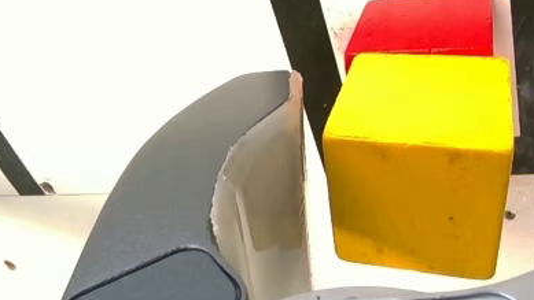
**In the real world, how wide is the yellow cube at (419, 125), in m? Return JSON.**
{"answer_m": 0.04}

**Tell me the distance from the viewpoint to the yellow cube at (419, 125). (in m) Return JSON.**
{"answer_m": 0.12}

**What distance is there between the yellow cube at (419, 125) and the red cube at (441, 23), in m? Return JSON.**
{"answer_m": 0.05}

